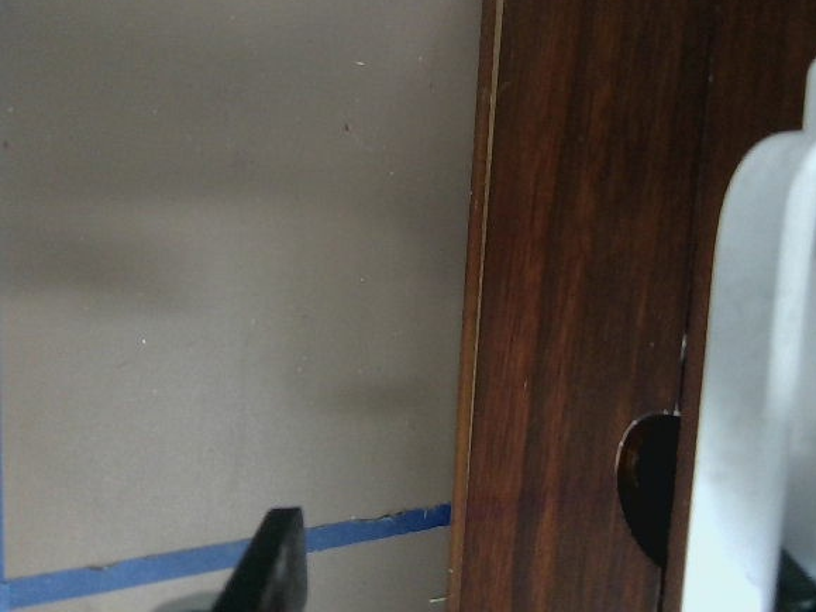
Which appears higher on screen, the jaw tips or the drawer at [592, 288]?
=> the drawer at [592, 288]
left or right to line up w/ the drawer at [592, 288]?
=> right
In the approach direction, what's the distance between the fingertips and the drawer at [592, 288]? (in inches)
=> 1.5
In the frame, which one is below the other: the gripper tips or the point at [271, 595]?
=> the point at [271, 595]
